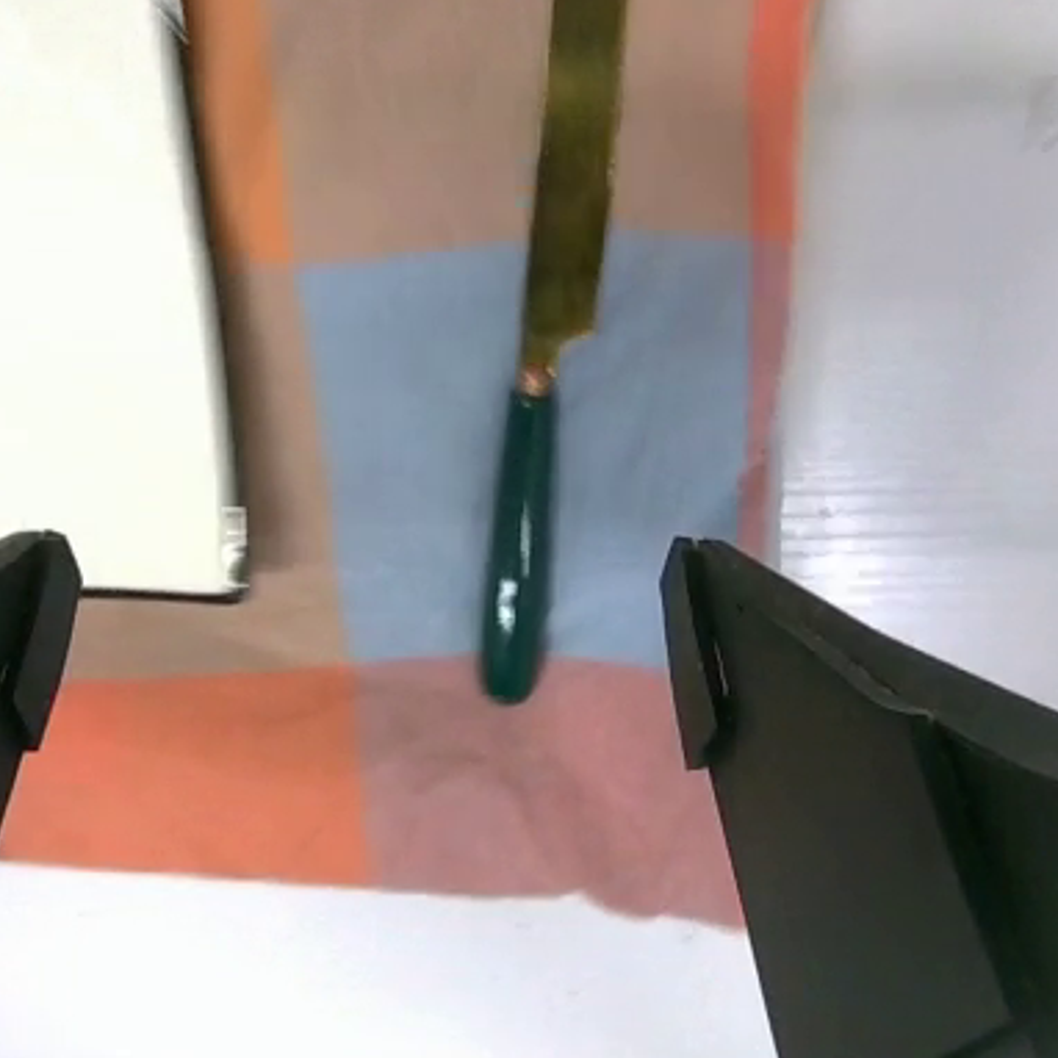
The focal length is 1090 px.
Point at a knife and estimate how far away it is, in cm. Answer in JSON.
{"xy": [577, 164], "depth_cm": 22.5}
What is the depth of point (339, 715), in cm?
27.7
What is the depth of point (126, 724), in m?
0.284
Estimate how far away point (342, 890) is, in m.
0.316
